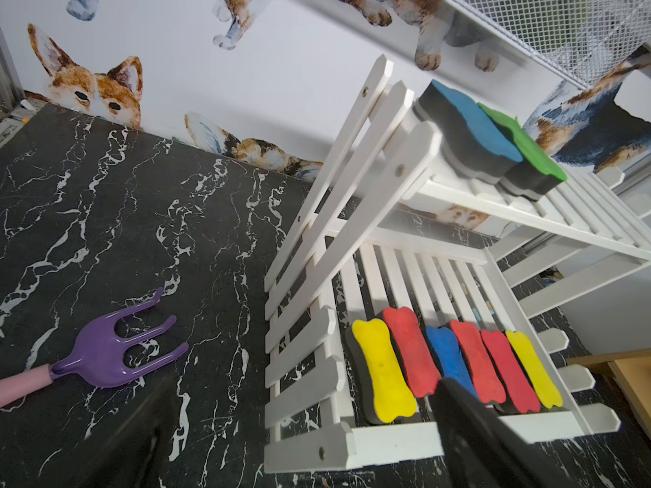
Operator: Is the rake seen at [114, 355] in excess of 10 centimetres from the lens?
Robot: yes
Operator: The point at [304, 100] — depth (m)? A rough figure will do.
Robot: about 0.46 metres
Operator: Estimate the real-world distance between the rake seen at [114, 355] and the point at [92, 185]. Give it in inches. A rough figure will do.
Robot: about 9 inches
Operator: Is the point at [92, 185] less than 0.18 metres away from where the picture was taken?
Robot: no
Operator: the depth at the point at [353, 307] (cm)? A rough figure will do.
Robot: about 26 centimetres
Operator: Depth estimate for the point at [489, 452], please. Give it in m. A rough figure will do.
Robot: about 0.08 metres
